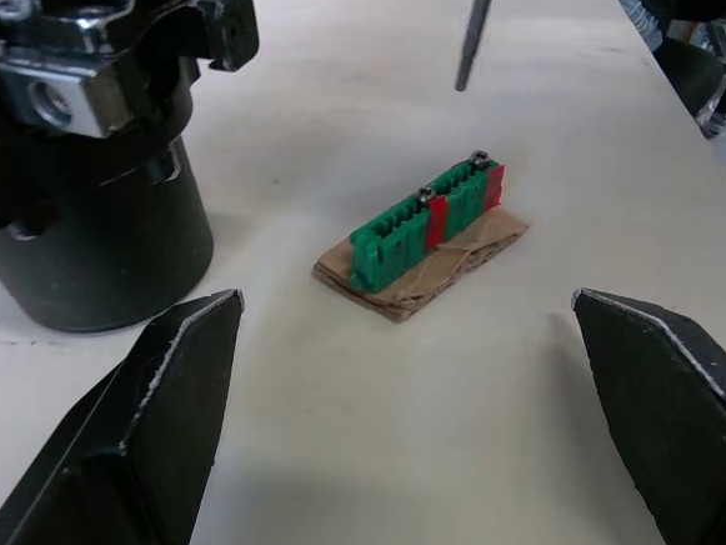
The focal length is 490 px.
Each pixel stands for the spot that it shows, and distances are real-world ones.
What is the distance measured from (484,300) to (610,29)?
0.19m

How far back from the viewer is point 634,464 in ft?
0.27

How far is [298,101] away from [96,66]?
121mm

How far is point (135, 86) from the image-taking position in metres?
0.07

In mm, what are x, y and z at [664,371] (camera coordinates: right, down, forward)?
(44, 14, 71)

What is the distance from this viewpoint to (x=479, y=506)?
8.4cm

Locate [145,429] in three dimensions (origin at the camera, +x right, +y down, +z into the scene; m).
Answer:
(-0.026, 0.019, 0.061)

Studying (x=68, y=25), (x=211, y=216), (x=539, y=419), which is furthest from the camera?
(x=211, y=216)

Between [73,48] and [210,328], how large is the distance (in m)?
0.04

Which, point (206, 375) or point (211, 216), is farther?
point (211, 216)

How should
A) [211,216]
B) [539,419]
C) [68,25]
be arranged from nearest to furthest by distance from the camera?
[68,25] → [539,419] → [211,216]

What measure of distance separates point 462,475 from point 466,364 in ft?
0.08

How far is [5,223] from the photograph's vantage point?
0.260 ft

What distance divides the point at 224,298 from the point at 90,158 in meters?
0.03

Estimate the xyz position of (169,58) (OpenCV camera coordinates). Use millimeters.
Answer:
(-34, -37, 87)

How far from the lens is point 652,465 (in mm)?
75

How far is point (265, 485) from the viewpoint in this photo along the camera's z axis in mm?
86

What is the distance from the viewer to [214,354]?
3.36 inches

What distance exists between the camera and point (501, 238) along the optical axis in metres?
0.13

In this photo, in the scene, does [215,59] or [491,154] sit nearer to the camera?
[215,59]

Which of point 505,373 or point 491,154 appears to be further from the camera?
point 491,154

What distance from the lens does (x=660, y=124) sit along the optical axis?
17.2cm

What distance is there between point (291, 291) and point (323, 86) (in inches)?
3.98
